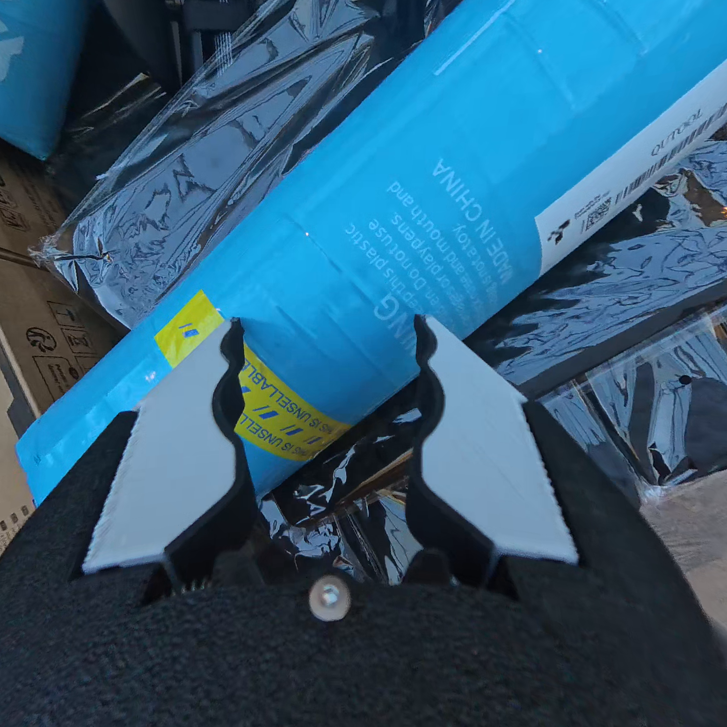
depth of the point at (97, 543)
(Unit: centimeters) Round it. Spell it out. Six centimetres.
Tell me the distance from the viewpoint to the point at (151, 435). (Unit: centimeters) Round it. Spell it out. Eight centimetres.
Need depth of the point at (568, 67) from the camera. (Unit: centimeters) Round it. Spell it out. Thirteen centimetres.
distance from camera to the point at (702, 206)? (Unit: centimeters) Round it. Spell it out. Twenty-three centimetres.
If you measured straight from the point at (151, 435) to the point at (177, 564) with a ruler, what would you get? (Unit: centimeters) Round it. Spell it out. Three centimetres.
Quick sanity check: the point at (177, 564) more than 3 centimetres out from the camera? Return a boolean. True
